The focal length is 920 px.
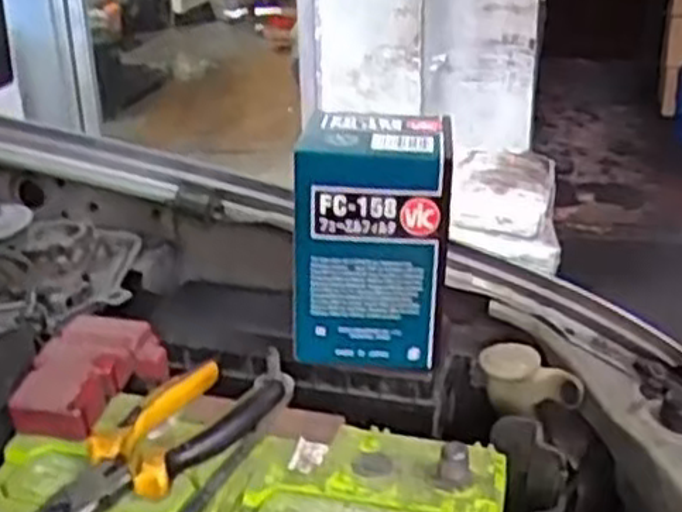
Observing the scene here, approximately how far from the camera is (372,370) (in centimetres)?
64.2

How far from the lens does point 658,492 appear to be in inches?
23.05

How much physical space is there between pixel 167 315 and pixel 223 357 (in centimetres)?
5.7

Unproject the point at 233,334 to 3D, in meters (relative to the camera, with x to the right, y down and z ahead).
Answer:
(-0.079, 0.058, 0.681)

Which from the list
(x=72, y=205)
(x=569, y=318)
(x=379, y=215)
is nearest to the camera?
(x=379, y=215)

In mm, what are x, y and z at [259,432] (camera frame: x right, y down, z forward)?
(-49, 106, 556)

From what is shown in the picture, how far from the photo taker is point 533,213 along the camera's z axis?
2.905m

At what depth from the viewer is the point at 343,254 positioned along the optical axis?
1.969ft

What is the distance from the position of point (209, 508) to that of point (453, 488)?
0.134 metres

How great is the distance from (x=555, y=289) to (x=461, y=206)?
2.167 m

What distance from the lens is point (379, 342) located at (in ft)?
2.054

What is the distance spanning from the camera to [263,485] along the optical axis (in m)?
0.524

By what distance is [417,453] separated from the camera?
545mm

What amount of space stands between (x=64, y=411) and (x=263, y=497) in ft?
0.422

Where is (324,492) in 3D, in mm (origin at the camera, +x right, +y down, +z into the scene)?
(-9, 132, 517)

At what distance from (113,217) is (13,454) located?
294 millimetres

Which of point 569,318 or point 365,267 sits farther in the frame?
point 569,318

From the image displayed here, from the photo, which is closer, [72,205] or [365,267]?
[365,267]

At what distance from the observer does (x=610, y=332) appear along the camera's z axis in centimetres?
70.8

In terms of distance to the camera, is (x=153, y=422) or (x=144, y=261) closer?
(x=153, y=422)

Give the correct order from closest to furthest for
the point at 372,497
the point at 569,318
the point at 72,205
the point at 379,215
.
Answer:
the point at 372,497, the point at 379,215, the point at 569,318, the point at 72,205

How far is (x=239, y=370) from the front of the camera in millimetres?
675

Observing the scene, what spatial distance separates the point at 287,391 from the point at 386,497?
0.344 ft
